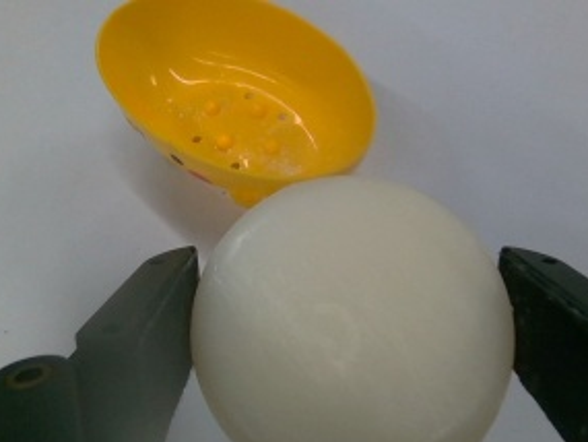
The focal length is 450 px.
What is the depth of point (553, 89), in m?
0.22
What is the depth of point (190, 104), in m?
0.20
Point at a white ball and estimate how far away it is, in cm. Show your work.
Pixel: (353, 325)
Edges: (192, 336), (512, 336)
Size in pixels = 512 - 192 = 320 px
Physical size ≈ 5.7 cm
Depth = focal length · physical size / size in pixels = 450 · 5.7 / 320 = 8.0 cm
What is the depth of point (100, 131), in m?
0.23
